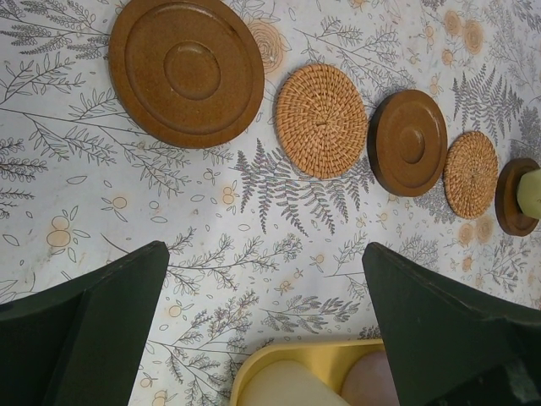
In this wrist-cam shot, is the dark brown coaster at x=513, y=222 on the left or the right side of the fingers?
right

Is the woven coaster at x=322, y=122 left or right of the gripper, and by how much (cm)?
right by 4.8 centimetres

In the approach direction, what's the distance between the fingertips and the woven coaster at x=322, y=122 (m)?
~0.160 metres

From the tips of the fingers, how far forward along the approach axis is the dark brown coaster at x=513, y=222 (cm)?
~18.7 centimetres

